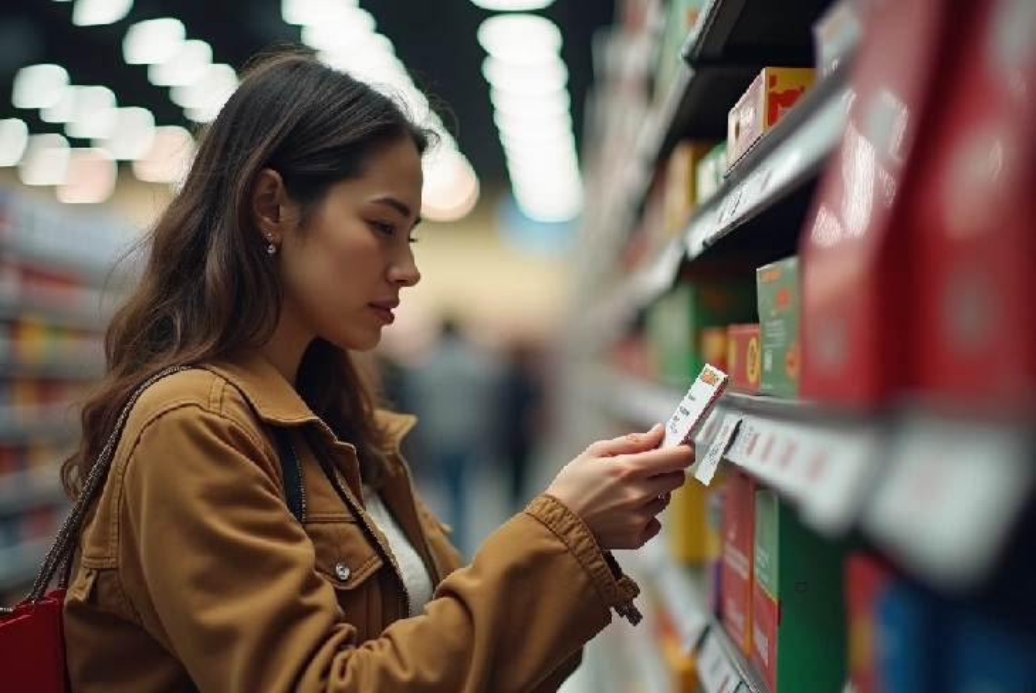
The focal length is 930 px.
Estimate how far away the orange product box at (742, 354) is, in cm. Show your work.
Edges: (744, 324), (744, 392)
True size ≈ 9.9 cm
Size in the image = 392 - 324 = 68 px
Depth = focal length × true size / size in the image = 930 × 9.9 / 68 = 135.4 cm
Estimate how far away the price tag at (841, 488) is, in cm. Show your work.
Edges: (853, 429), (827, 537)
True size ≈ 8.3 cm
Size in the image = √((853 - 827)² + (537 - 429)²) = 111 px
Depth = focal length × true size / size in the image = 930 × 8.3 / 111 = 69.5 cm
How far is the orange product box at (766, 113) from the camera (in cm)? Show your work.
Edges: (814, 69), (726, 157)
True size ≈ 16.4 cm
Size in the image = √((814 - 726)² + (157 - 69)²) = 124 px
Depth = focal length × true size / size in the image = 930 × 16.4 / 124 = 123.0 cm
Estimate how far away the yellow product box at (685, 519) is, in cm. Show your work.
Edges: (689, 474), (687, 564)
True size ≈ 22.3 cm
Size in the image = √((689 - 687)² + (564 - 474)²) = 90 px
Depth = focal length × true size / size in the image = 930 × 22.3 / 90 = 230.4 cm
